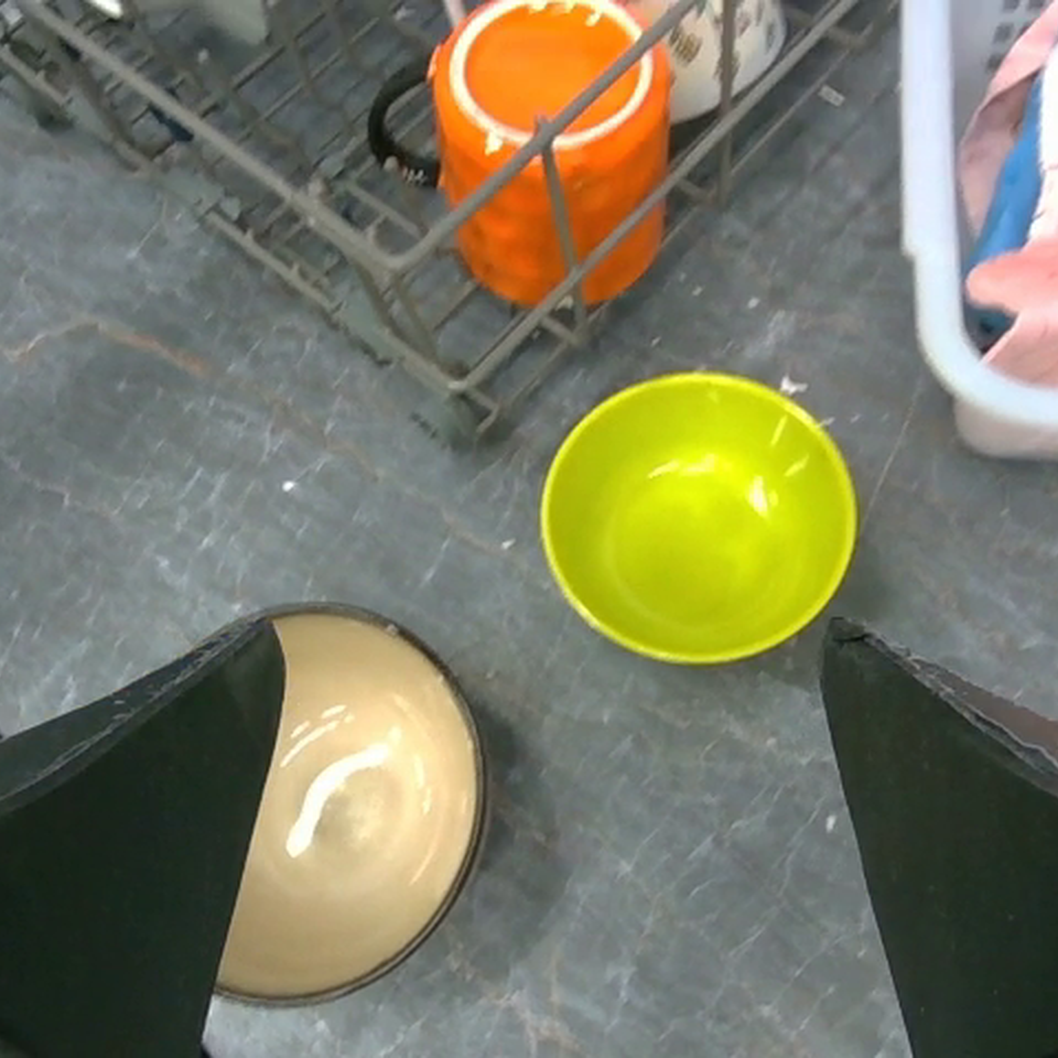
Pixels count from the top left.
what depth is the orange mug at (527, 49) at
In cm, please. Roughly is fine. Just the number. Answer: 33
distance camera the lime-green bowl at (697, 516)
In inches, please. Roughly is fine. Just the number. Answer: 15
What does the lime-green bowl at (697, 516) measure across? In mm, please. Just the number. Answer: 114
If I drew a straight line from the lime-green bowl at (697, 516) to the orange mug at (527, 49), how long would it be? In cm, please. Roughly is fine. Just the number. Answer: 19
